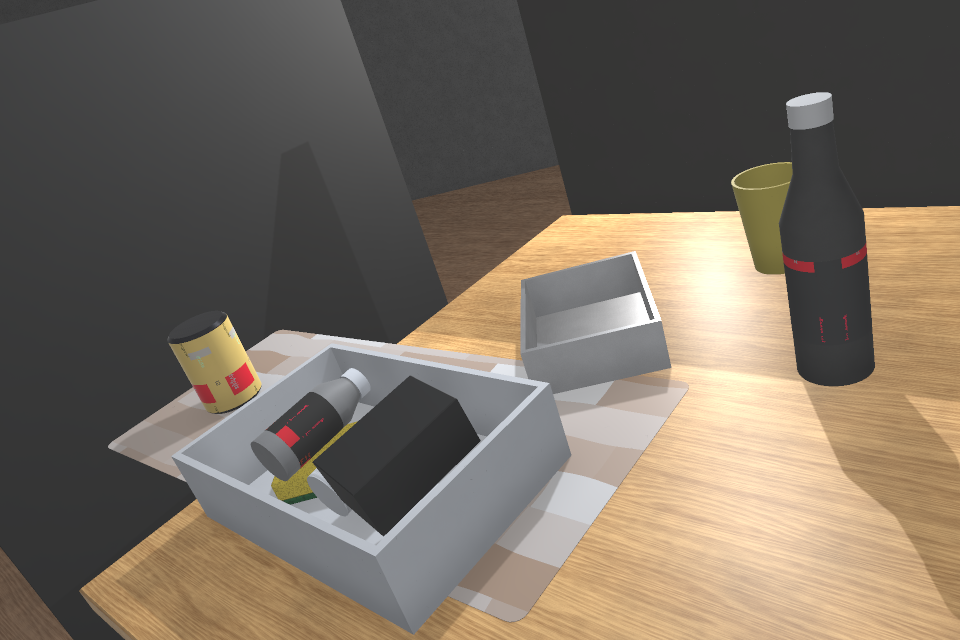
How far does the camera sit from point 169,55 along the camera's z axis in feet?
3.372

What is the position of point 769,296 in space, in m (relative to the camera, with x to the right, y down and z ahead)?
(0.301, -0.024, 0.748)

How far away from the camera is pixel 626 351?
0.680 m

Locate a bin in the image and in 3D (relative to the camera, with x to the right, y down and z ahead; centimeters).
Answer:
[588, 312], at (12.5, -0.9, 82.9)

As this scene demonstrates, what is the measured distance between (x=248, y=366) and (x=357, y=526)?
0.356m

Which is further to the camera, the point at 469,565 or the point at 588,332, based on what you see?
the point at 588,332

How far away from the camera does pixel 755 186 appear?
79.7 cm

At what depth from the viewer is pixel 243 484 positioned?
58.6cm

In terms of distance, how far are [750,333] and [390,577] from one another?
42.2 cm

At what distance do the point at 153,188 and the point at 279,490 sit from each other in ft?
1.889

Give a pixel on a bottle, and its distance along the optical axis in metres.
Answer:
[309,424], 0.653 metres

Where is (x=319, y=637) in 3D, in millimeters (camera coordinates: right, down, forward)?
(-116, 229, 519)

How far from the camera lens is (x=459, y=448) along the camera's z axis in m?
0.556

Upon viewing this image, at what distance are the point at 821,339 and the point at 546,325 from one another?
0.322 metres

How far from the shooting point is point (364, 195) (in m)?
1.304

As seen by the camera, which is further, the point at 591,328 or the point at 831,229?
the point at 591,328

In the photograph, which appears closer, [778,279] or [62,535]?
[778,279]

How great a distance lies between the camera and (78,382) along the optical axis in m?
0.972

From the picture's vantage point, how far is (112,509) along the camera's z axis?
1019 millimetres
